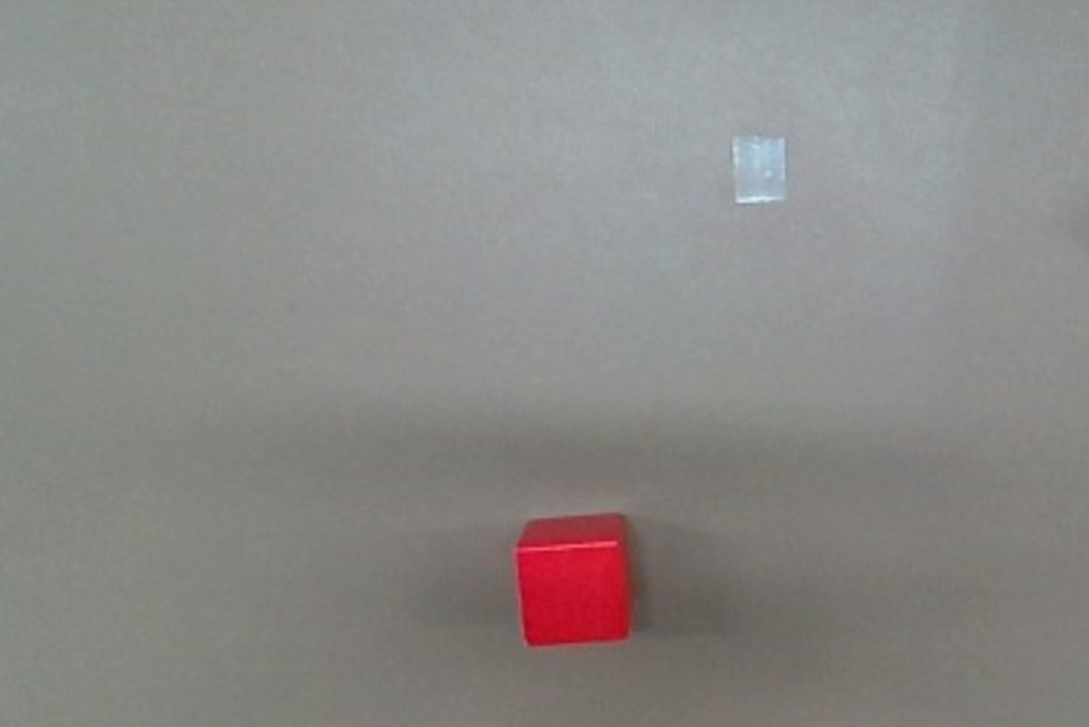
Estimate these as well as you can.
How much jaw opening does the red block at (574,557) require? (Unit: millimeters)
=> 51 mm
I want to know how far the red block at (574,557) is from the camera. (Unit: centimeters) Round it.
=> 52 cm
